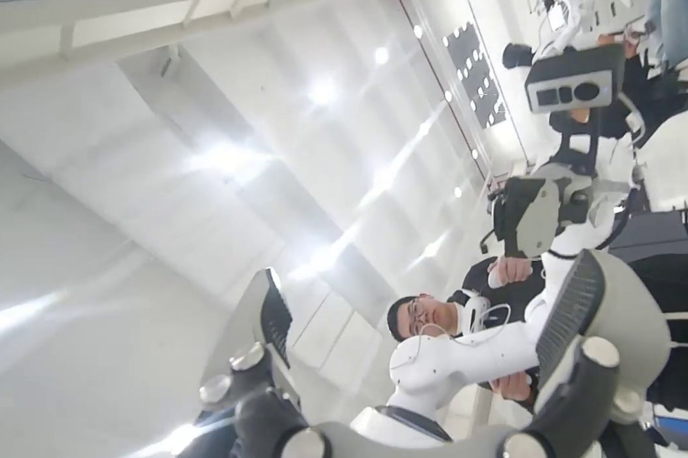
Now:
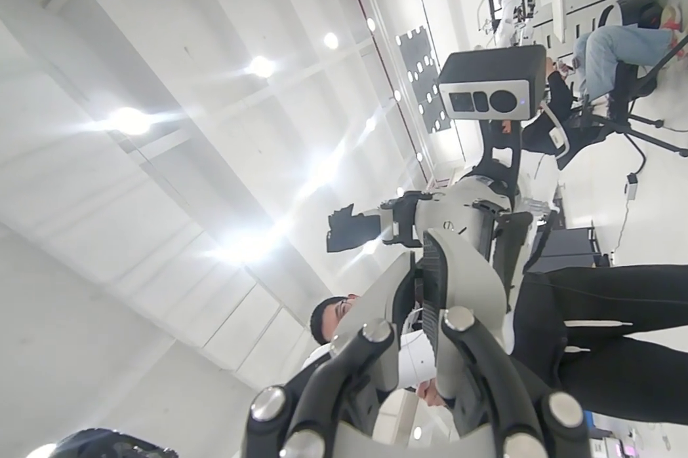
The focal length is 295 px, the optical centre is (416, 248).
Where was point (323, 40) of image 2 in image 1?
[374, 56]
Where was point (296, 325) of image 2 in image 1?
[368, 326]
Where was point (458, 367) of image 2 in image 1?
moved
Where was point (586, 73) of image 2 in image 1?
[663, 36]
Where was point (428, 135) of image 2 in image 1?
[482, 130]
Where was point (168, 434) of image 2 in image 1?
hidden
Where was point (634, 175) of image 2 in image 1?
out of view
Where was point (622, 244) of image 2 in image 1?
out of view
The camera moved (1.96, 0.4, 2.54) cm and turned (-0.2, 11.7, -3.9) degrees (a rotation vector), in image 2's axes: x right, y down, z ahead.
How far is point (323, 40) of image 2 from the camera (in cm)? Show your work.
Match in image 1: (374, 56)
Lens distortion: small
Corrected for the turn = (374, 56) rotated by (0.2, -11.7, 3.9) degrees = (324, 41)
Disparity in x = 324 − 323 = 1 px, too small to triangulate
Estimated depth ≈ 442.5 cm
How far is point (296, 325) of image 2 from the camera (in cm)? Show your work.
Match in image 1: (368, 326)
Lens distortion: small
Corrected for the turn = (368, 326) rotated by (0.2, -11.7, 3.9) degrees = (298, 324)
Disparity in x = 298 − 296 = 2 px, too small to triangulate
Estimated depth ≈ 395.7 cm
